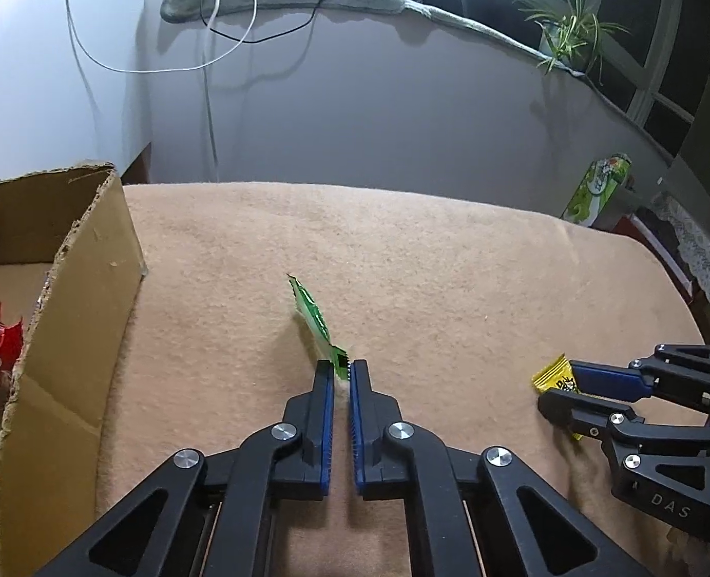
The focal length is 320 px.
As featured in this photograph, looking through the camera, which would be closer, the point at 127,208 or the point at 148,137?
the point at 127,208

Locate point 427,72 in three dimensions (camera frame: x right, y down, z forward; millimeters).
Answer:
(143, -412, 489)

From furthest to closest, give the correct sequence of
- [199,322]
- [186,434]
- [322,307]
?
[322,307] > [199,322] > [186,434]

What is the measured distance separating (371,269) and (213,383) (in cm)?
10.6

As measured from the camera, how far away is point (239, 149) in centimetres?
56.6

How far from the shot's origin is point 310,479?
0.217ft

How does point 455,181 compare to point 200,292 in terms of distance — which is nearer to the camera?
point 200,292

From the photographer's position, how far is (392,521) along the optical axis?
96 mm

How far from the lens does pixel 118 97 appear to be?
0.333 metres

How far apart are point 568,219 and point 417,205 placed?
0.831 metres

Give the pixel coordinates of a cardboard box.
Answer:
[85, 265]

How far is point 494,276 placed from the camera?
20.2 centimetres

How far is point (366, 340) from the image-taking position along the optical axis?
150 millimetres

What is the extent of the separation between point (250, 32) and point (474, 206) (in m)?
0.486

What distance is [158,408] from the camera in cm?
10.5

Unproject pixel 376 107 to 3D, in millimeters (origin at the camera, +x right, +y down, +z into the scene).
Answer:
(45, -352, 539)

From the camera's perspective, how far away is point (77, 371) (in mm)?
74

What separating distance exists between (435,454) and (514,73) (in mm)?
719
